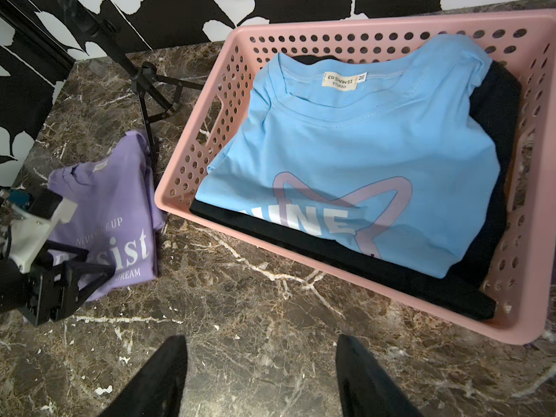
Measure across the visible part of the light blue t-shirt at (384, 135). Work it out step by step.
Actual span ≈ 25.5 cm
Endpoints: (251, 92), (498, 172)
Span in pixels = √((498 − 251)² + (172 − 92)²) = 260 px
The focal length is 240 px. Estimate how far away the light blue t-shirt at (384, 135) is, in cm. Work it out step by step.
Depth = focal length × actual span ÷ span in pixels = 240 × 25.5 ÷ 260 = 23.5 cm
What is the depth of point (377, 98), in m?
0.253
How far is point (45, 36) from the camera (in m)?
0.610
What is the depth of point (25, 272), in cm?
27.3
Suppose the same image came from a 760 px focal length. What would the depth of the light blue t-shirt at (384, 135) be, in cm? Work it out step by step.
Depth = focal length × actual span ÷ span in pixels = 760 × 25.5 ÷ 260 = 74.5 cm
